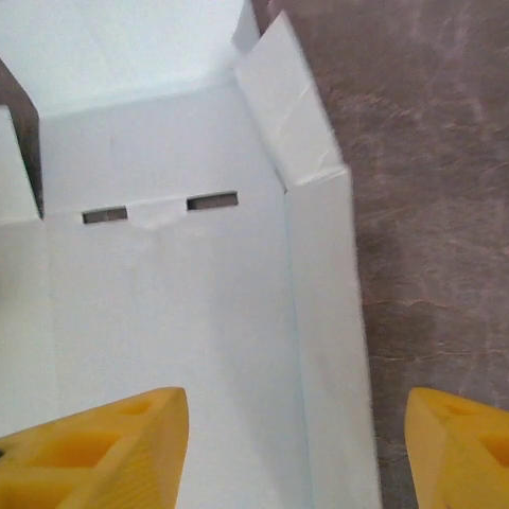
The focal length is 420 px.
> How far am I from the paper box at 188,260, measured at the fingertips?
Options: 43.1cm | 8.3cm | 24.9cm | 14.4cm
8.3cm
